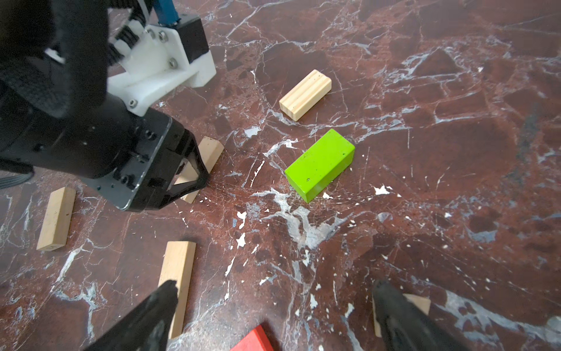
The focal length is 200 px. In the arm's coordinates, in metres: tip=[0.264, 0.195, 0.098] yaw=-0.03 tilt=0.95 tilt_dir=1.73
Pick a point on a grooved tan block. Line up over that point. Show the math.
Grooved tan block: at (304, 95)
Spot straight below the gripper: (297, 286)
Gap right in the image ≈ 0.024 m
Gap up in the image ≈ 0.186 m
Image right, in the arm's axes = (cos(yaw), sin(yaw)) = (cos(-0.03), sin(-0.03)) = (1.000, -0.030)
Image up, in the arm's axes = (-sin(yaw), cos(yaw)) = (0.030, 1.000)
Move = gap right × image right + gap up × image up = 0.024 × (1.000, -0.030) + 0.186 × (0.030, 1.000) = (0.030, 0.185) m
Goal = tip + move = (0.264, 0.195) + (0.030, 0.185) = (0.294, 0.380) m
Distance to move = √(0.030² + 0.185²) = 0.187 m
Lined up before moving (within 0.02 m)? 0.187 ≥ 0.02, so no
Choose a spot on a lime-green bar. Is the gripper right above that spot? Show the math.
Lime-green bar: at (328, 157)
Spot straight below the gripper: (297, 286)
Gap right in the image ≈ 0.039 m
Gap up in the image ≈ 0.097 m
Image right, in the arm's axes = (cos(yaw), sin(yaw)) = (cos(-0.03), sin(-0.03)) = (1.000, -0.030)
Image up, in the arm's axes = (-sin(yaw), cos(yaw)) = (0.030, 1.000)
Move = gap right × image right + gap up × image up = 0.039 × (1.000, -0.030) + 0.097 × (0.030, 1.000) = (0.042, 0.096) m
Goal = tip + move = (0.264, 0.195) + (0.042, 0.096) = (0.306, 0.291) m
Distance to move = √(0.042² + 0.096²) = 0.105 m
Lined up (within 0.02 m)? 0.105 ≥ 0.02, so no
